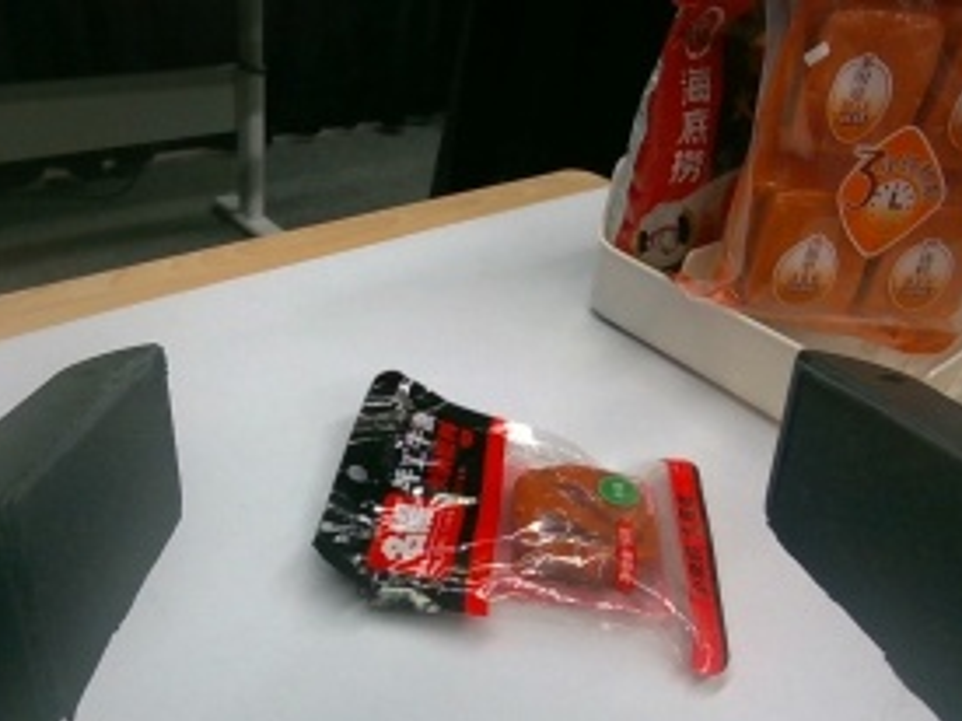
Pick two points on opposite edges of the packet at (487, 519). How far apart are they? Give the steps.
Physical size ~ 15.6 cm
Edges: (338, 473), (719, 591)
Apparent size = sqrt((719 - 338)**2 + (591 - 473)**2) = 399 px
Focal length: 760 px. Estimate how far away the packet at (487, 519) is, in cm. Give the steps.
Distance from the camera = focal length * physical size / apparent size = 760 * 15.6 / 399 = 29.7 cm
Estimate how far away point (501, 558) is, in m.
0.29
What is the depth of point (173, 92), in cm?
167.7
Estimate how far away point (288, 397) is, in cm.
37.0
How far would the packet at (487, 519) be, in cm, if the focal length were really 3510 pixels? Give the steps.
Distance from the camera = focal length * physical size / apparent size = 3510 * 15.6 / 399 = 137.2 cm
